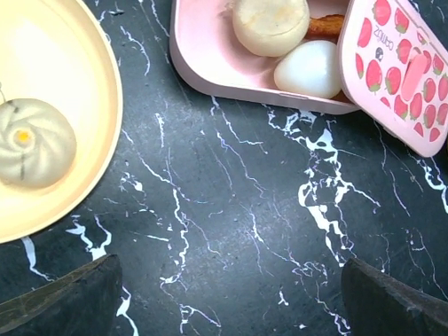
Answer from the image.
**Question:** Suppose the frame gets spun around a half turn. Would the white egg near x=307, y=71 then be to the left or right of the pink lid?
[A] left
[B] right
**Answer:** B

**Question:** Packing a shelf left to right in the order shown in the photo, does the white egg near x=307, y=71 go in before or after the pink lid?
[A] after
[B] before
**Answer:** B

